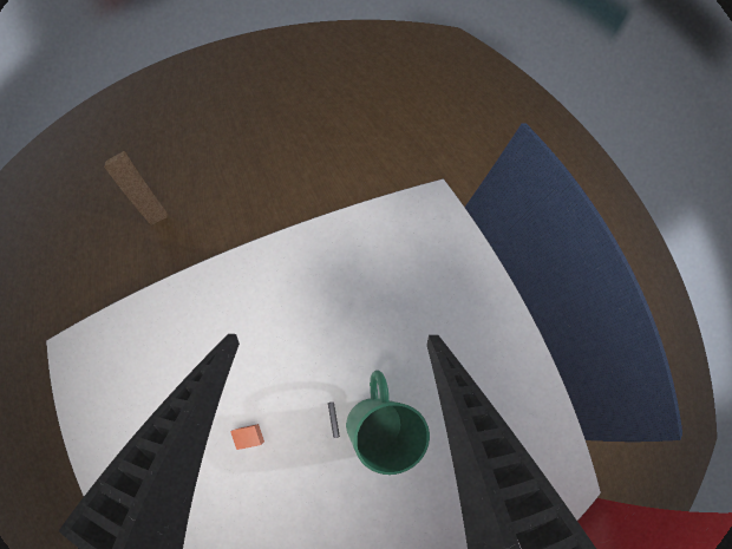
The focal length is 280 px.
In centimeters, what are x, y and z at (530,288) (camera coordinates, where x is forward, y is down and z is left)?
(64.0, 3.7, -43.0)

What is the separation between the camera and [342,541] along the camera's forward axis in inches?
10.51

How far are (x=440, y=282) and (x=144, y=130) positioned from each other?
2.780 meters

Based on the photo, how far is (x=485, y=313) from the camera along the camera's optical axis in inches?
17.06

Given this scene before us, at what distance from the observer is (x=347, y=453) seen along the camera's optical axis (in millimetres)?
325

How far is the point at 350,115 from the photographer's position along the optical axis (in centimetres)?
196.1

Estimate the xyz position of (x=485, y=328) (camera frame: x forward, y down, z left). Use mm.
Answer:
(423, 89, -197)

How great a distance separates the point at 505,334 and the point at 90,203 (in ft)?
8.724

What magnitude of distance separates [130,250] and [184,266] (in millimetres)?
473

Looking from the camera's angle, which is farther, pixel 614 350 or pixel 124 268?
pixel 124 268

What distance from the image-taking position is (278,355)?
1.198 feet

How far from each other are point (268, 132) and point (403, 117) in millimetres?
1087

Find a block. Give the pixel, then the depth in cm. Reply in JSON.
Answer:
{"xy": [247, 437], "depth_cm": 29.5}

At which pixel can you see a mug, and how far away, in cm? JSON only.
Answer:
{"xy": [386, 431], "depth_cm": 34.1}

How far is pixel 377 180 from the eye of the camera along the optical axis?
171.3 centimetres

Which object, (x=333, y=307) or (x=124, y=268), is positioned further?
(x=124, y=268)

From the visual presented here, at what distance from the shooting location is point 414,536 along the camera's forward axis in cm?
27.9

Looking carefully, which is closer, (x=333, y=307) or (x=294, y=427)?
(x=294, y=427)

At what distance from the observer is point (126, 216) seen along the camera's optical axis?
137.5 centimetres
